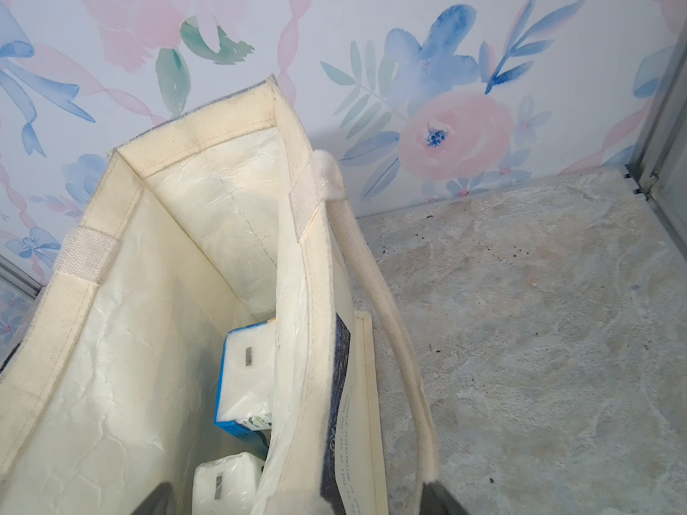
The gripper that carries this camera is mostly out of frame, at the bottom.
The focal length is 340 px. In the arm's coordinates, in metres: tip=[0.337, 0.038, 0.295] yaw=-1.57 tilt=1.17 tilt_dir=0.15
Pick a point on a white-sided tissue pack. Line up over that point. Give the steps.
White-sided tissue pack: at (246, 386)
Spot straight below the gripper: (323, 513)
Gap right in the image ≈ -0.110 m
Gap up in the image ≈ 0.122 m
Image right, in the arm's axes = (cos(yaw), sin(yaw)) = (cos(-1.57), sin(-1.57)) = (0.001, -1.000)
Image up, in the arm's axes = (-sin(yaw), cos(yaw)) = (1.000, 0.001)
Move = gap right · image right + gap up · image up = -0.110 · (0.001, -1.000) + 0.122 · (1.000, 0.001) = (0.122, 0.110) m
Goal = tip + move = (0.337, 0.038) + (0.122, 0.110) = (0.459, 0.148) m
Distance to move = √(0.122² + 0.110²) = 0.164 m
Lined up to begin with (within 0.02 m)? 0.164 ≥ 0.02, so no
